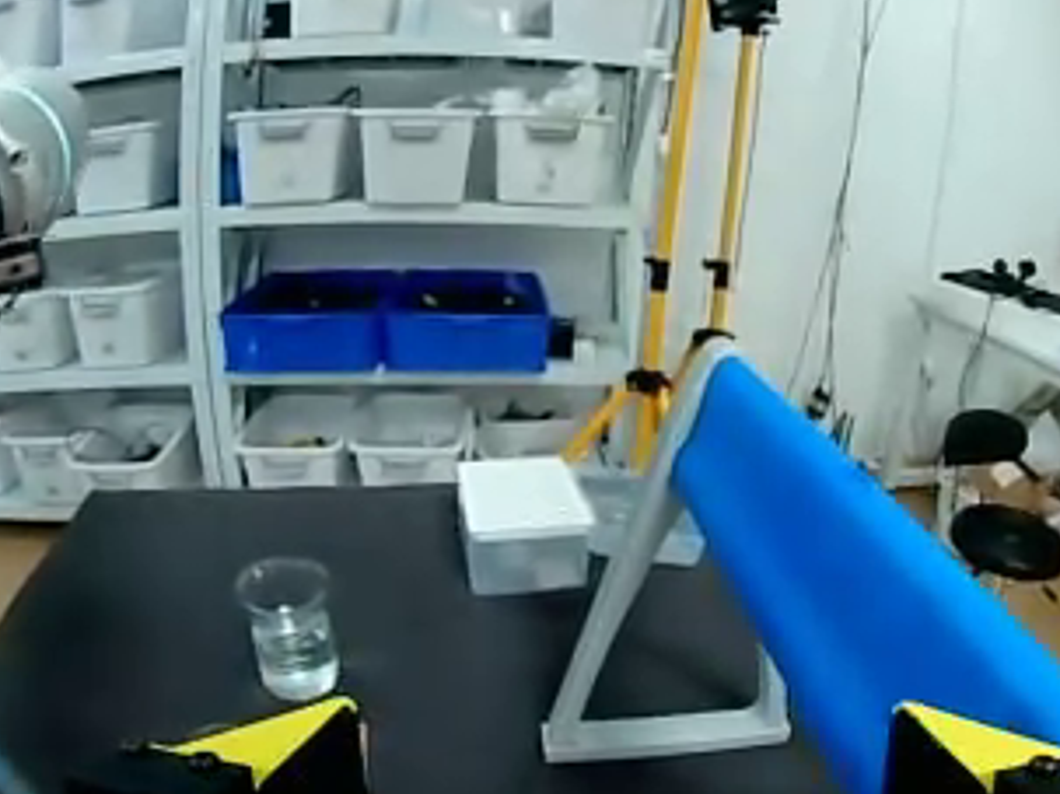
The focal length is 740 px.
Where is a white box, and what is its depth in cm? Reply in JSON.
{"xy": [526, 519], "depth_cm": 59.8}
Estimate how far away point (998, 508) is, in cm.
174.7
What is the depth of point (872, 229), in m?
2.545
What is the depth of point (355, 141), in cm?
164.8
